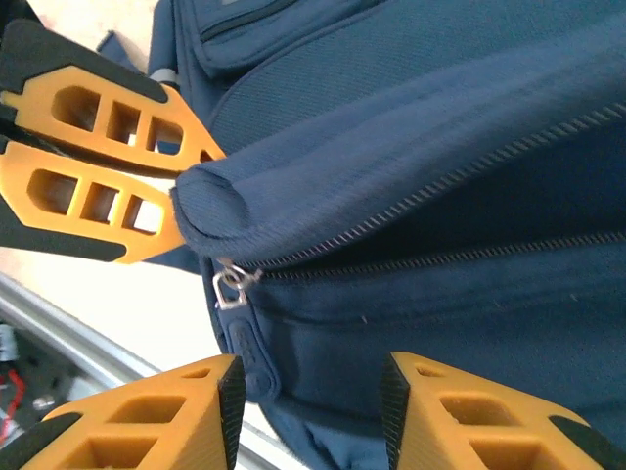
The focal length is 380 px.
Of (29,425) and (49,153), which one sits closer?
(49,153)

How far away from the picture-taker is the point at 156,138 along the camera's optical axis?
12.4 centimetres

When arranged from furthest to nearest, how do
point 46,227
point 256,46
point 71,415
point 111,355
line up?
point 111,355 > point 256,46 > point 46,227 > point 71,415

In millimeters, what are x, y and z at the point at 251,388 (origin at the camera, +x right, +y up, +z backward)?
(-19, -46, -115)

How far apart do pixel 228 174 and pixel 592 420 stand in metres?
0.127

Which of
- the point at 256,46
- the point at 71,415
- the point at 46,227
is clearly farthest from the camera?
the point at 256,46

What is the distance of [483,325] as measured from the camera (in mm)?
113

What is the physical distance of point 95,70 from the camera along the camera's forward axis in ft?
0.352

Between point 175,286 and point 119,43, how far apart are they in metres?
0.263

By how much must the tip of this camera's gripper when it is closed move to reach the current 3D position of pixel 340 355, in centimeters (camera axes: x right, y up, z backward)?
(0.7, -0.1, -2.3)

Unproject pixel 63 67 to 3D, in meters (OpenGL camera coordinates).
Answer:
(-0.069, 0.046, -0.103)

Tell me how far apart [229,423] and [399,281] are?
0.059 meters

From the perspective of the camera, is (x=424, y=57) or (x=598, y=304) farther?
(x=424, y=57)

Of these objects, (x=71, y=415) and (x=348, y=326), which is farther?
(x=348, y=326)

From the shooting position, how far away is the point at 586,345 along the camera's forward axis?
0.108 meters

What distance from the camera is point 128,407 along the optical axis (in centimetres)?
6.8

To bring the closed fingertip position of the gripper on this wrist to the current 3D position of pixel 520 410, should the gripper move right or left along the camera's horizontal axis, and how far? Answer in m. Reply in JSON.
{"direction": "right", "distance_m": 0.034}

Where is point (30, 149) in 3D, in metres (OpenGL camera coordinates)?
(-0.072, 0.022, -0.096)

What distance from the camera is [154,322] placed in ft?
1.004

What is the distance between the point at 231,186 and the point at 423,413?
78 millimetres

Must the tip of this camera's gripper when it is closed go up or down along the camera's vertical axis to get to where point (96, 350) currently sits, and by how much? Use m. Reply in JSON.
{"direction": "down", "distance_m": 0.063}

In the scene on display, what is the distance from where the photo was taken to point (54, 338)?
0.340 m

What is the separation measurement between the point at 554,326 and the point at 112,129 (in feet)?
0.465

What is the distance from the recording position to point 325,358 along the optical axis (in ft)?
0.384

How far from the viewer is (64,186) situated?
0.105 m

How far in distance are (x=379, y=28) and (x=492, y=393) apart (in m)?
0.162

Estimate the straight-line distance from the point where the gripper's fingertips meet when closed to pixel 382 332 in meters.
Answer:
0.030
